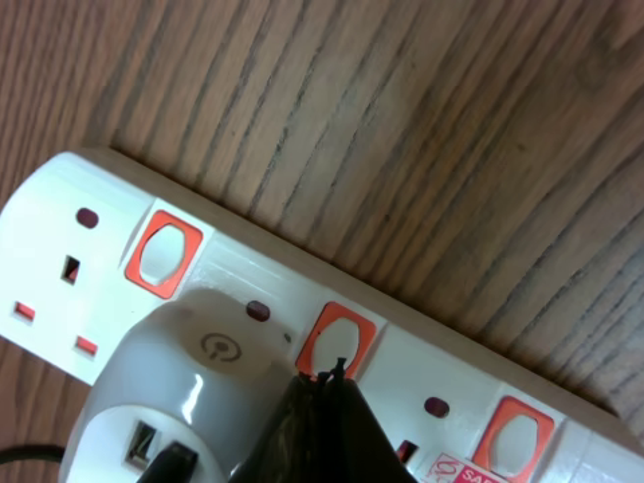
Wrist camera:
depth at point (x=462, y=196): 12.4 cm.
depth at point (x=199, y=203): 13.0 cm.
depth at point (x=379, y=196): 12.8 cm.
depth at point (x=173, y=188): 13.1 cm.
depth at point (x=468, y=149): 12.0 cm.
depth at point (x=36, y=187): 12.2 cm.
